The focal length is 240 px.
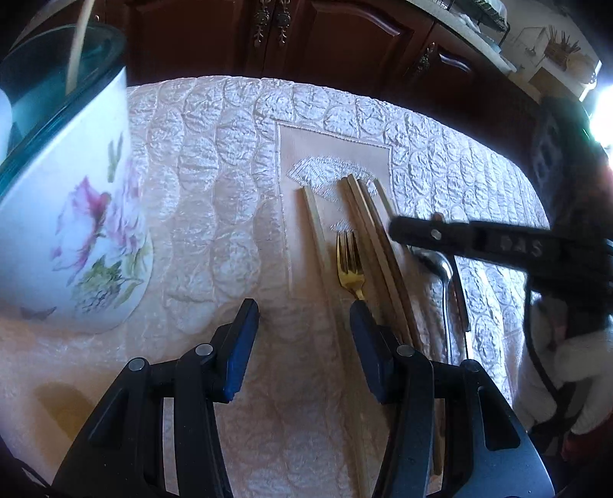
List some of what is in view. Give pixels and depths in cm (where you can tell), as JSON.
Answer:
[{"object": "pink placemat", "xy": [307, 153], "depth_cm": 17.2}, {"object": "floral utensil holder", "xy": [77, 230]}, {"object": "gold fork", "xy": [349, 264], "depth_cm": 15.1}, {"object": "yellowish stain", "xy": [65, 402]}, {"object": "silver spoon", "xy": [443, 268], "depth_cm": 16.6}]

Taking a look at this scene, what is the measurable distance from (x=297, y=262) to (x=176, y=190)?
0.328 feet

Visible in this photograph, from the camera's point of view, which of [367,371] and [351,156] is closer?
[367,371]

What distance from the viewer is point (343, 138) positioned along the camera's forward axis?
0.579ft

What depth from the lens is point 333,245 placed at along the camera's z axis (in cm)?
15.5

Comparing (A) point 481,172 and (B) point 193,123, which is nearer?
(B) point 193,123

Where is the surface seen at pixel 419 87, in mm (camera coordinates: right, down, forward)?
(351, -495, 524)

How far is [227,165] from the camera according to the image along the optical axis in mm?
157

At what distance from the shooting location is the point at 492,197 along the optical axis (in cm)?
23.0

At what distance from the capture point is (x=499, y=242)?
7.6 centimetres

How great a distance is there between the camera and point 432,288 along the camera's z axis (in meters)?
0.161

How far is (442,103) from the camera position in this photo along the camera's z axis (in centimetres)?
57.3

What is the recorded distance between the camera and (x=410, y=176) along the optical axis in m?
0.194

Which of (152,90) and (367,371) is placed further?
(152,90)

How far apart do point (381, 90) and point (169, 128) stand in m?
0.632

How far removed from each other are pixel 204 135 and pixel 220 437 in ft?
0.631

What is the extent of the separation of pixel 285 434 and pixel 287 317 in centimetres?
6.6

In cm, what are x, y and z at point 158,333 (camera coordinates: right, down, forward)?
(-7.9, 4.5, 10.5)
